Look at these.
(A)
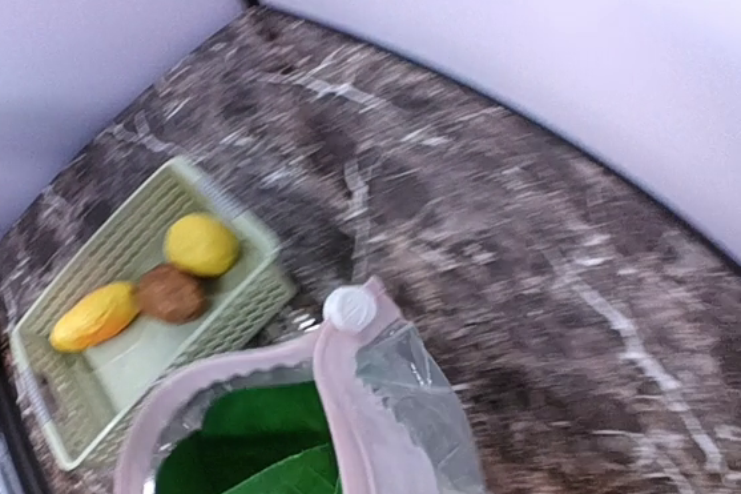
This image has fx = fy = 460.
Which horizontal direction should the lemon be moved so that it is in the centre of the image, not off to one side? right
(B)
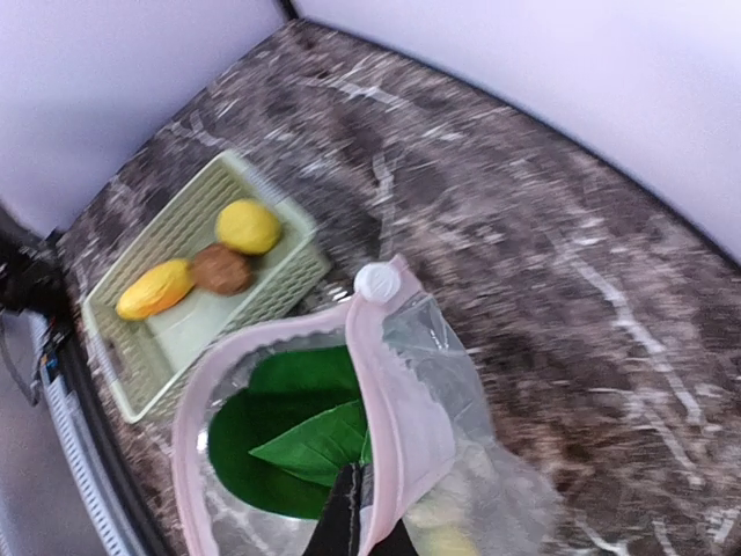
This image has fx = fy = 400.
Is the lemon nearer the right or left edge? left
